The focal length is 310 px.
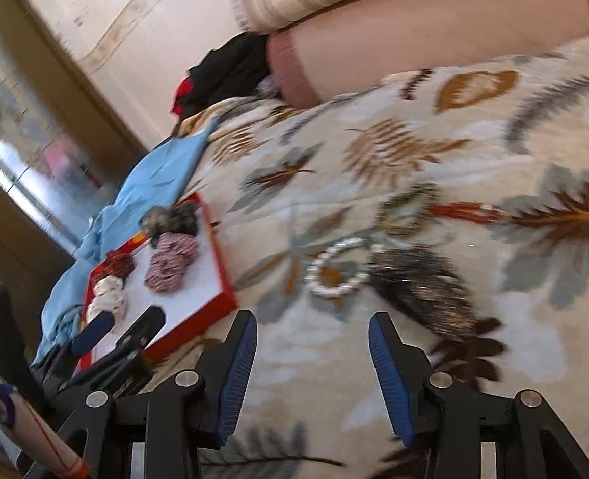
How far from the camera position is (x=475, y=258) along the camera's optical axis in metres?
0.221

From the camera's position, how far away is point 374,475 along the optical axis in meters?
0.151

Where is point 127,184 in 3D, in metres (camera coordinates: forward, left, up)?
(0.843, 0.509, 0.165)

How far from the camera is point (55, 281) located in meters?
0.919

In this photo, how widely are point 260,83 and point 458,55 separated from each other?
1.595 feet

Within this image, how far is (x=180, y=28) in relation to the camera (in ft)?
2.836

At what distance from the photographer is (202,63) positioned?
833 millimetres

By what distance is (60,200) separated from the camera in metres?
0.975

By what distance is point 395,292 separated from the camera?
20.7 cm

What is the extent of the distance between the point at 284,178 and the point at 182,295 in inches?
8.53

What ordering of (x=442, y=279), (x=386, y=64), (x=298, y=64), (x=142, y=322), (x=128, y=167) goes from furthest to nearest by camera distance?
(x=128, y=167), (x=298, y=64), (x=386, y=64), (x=142, y=322), (x=442, y=279)

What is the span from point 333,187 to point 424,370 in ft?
1.001

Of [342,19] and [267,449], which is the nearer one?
[267,449]

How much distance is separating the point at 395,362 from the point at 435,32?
593 millimetres

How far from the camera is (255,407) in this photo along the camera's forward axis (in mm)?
229

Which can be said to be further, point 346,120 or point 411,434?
point 346,120

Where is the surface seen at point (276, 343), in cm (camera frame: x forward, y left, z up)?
(26.7, 1.7, -9.2)

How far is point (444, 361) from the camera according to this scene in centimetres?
18.3

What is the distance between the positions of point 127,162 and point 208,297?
3.843ft

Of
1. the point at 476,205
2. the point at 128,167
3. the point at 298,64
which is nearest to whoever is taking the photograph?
the point at 476,205

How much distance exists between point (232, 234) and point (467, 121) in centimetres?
34.1

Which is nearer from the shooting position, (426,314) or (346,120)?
(426,314)

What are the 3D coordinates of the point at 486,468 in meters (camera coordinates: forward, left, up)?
(0.113, -0.103, -0.127)
